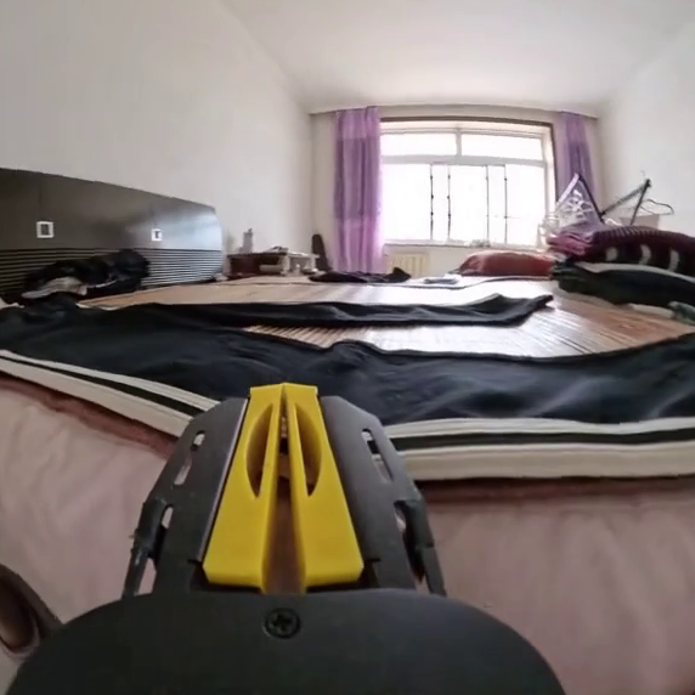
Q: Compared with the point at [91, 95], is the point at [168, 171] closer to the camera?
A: no
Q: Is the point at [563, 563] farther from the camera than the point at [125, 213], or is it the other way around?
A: the point at [125, 213]
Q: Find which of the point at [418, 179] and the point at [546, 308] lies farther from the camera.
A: the point at [418, 179]
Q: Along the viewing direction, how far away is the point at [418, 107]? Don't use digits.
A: four hundred thirty-two centimetres
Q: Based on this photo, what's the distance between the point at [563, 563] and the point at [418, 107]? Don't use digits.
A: five hundred sixty-one centimetres
